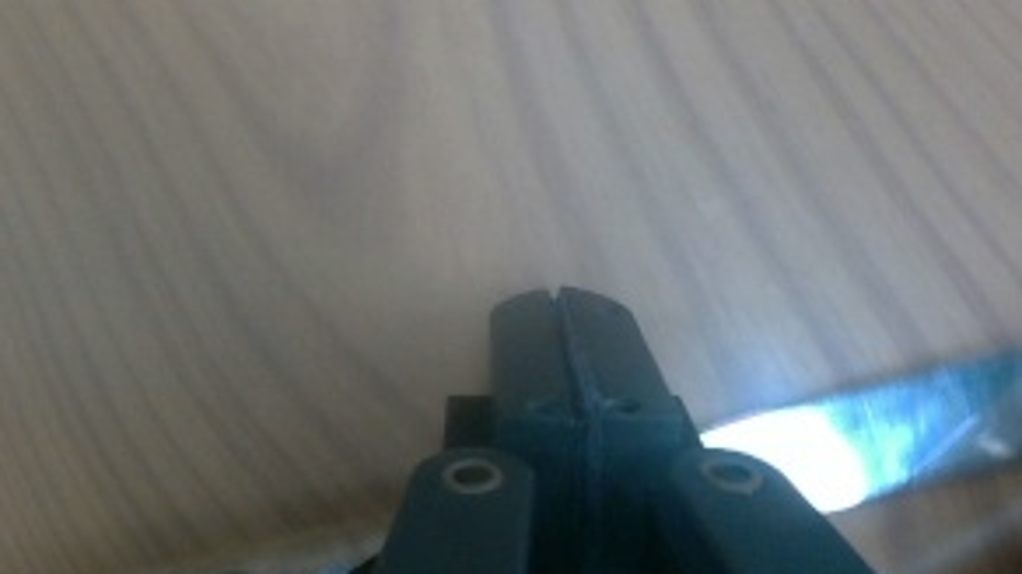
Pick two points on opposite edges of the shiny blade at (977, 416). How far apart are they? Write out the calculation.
True span: about 1.5 cm
Endpoints: (963, 358), (990, 463)
Span in the image = sqrt((990 - 963)^2 + (463 - 358)^2) = 108 px
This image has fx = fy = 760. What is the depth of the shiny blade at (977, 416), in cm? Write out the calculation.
Distance = focal length * true span / span in the image = 760 * 1.5 / 108 = 10.6 cm
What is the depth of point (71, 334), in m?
0.12
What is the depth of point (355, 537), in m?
0.11
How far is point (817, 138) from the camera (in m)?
0.11
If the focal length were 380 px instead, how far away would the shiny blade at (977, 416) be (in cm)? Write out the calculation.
Distance = focal length * true span / span in the image = 380 * 1.5 / 108 = 5.3 cm
